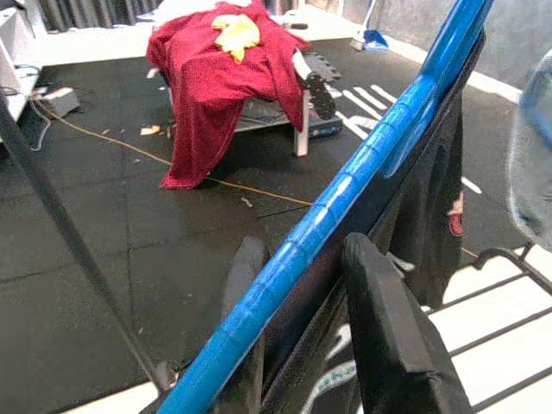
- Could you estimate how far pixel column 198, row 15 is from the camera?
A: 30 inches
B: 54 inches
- B
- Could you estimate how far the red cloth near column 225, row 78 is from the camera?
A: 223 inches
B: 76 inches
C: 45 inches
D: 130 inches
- C
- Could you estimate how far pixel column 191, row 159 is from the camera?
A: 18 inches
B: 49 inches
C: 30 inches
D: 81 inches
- B
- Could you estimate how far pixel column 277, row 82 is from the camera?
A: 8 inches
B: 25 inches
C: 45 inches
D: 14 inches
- C
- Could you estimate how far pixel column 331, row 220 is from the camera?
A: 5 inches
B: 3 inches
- B
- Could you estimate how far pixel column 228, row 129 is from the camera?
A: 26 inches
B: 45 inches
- B
